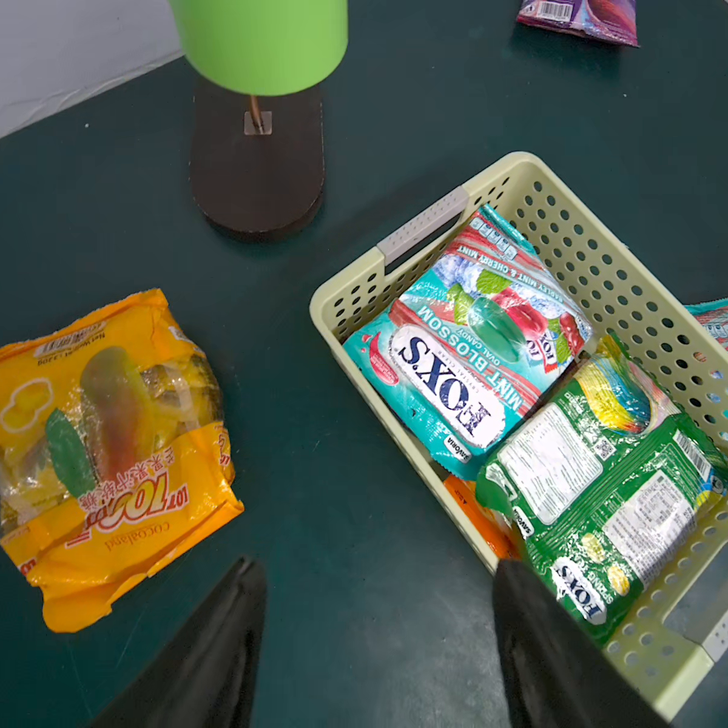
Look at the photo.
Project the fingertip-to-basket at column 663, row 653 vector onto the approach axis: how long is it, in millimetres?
To be level with the basket, the gripper must still advance 71 mm.
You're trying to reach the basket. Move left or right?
For alignment with the basket, the direction of travel is right.
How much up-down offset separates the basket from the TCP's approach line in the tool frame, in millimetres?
In the gripper's frame, the basket sits relative to its pointing line, up or down, at 158 mm down.
